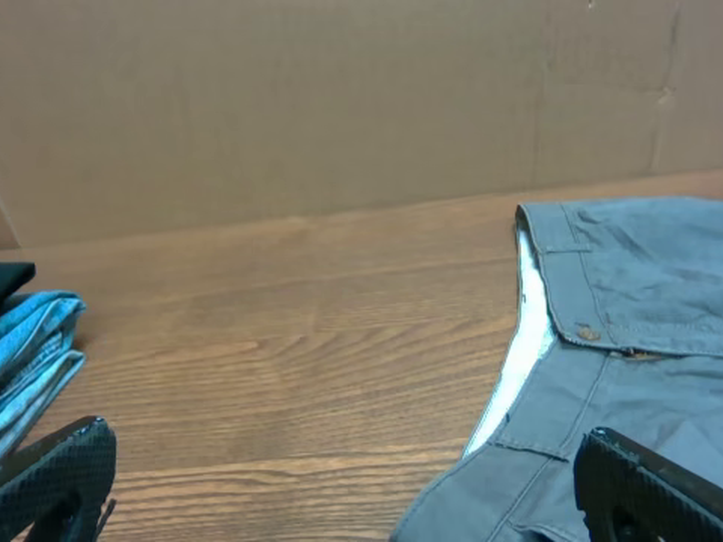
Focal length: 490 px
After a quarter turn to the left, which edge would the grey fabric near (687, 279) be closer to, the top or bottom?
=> Top
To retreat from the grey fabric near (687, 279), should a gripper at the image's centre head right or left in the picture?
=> Left
